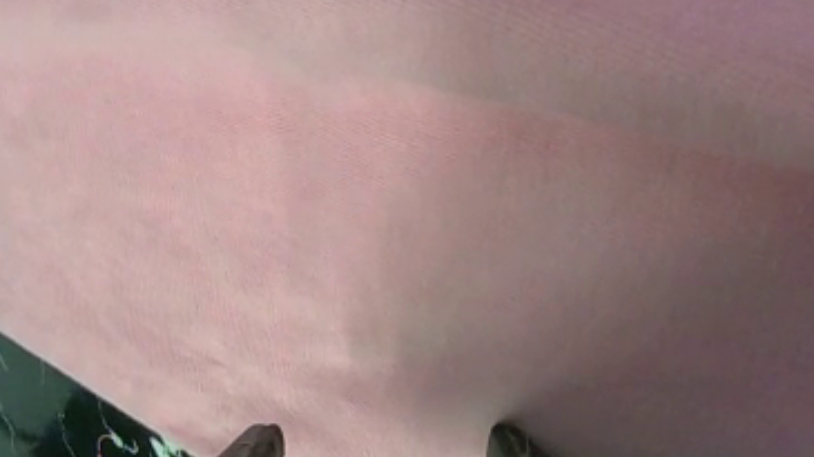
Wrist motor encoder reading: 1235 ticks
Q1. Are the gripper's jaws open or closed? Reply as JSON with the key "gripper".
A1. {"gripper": "open"}

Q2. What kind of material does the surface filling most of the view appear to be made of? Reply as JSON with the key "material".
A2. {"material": "fabric"}

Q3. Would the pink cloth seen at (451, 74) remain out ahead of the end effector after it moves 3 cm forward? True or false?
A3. False.

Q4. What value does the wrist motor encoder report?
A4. The wrist motor encoder reports 1235 ticks.

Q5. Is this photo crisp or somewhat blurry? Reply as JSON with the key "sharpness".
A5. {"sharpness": "somewhat blurry"}

